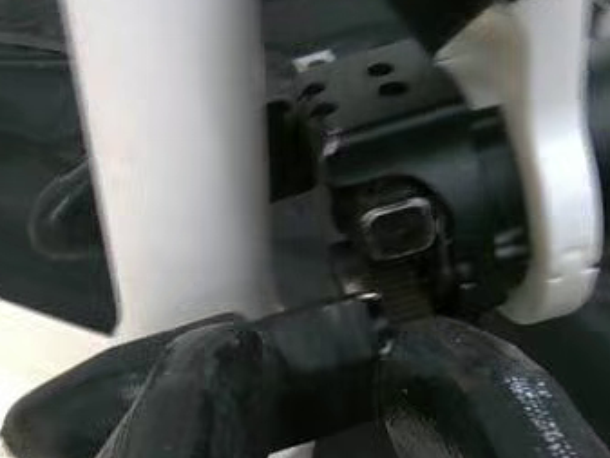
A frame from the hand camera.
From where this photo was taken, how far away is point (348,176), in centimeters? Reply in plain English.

Point (348,176) has a depth from the camera of 14.0 centimeters.

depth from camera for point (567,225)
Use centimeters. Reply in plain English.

From the viewpoint of this photo, point (567,225) is 13.8 centimeters away.

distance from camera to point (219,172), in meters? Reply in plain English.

The distance from the camera to point (219,172) is 0.151 meters.

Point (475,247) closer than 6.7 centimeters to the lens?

no

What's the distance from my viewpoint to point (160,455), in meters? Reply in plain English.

Along the camera's viewing axis, point (160,455) is 0.064 meters out.

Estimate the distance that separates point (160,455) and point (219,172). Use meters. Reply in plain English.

The distance from point (160,455) to point (219,172) is 0.093 meters.

